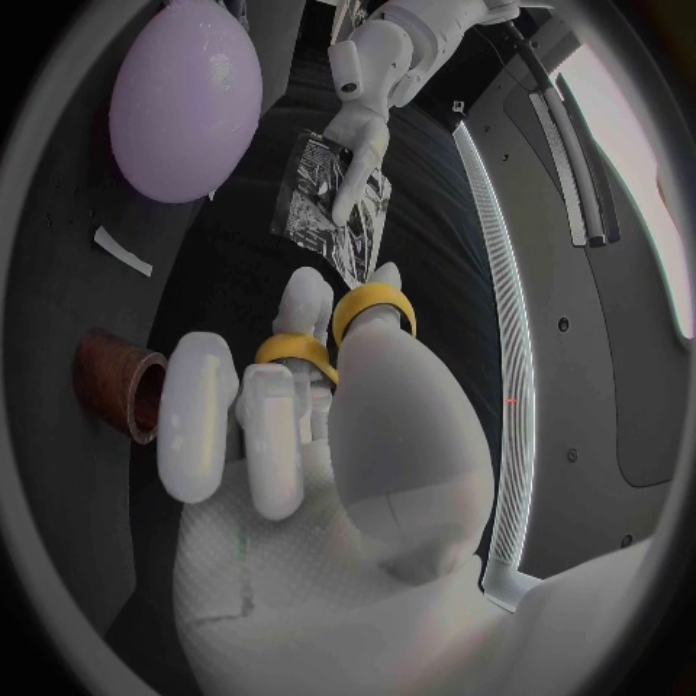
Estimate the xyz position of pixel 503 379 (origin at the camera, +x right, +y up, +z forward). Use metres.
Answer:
(1.122, -0.178, 1.077)

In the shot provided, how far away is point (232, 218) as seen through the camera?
2.020ft

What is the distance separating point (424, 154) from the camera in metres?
1.195

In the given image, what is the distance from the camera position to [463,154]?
1.522m

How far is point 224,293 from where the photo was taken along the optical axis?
0.579 m

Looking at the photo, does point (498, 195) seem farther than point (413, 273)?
Yes

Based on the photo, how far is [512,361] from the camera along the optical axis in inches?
40.91

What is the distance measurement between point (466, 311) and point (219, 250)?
1271 mm

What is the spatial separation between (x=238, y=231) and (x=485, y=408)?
1.462 m

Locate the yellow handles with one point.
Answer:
(360,306)

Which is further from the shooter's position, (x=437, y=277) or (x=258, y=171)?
(x=437, y=277)

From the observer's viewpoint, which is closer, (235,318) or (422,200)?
(235,318)

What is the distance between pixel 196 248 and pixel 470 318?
1.406m

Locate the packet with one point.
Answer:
(329,203)

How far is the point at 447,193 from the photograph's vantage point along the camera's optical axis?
47.14 inches

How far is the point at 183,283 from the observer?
527 mm

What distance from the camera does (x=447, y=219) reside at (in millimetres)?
1117

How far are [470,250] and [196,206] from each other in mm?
1548

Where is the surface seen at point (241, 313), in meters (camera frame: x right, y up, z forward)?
(-0.332, 0.088, 0.593)
